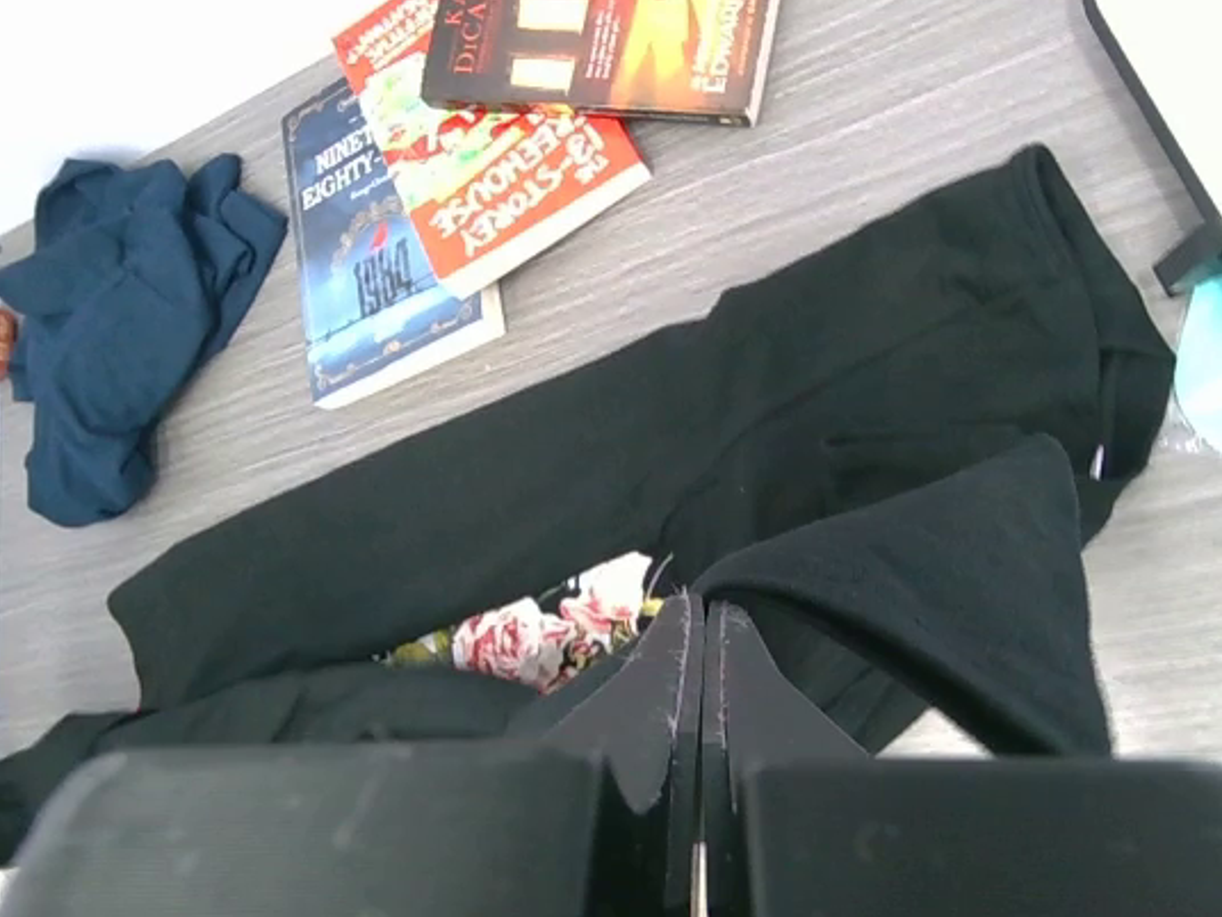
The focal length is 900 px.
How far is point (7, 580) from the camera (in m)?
0.714
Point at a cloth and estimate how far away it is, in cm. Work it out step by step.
Position in the image: (140, 281)
Edges: (25, 464), (183, 176)
Span in pixels = sqrt((183 - 25)**2 + (464 - 176)**2) = 328 px
True span ~ 22.8 cm
Depth = focal length * true span / span in pixels = 900 * 22.8 / 328 = 62.6 cm
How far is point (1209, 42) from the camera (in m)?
0.351
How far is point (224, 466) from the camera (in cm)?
61.5
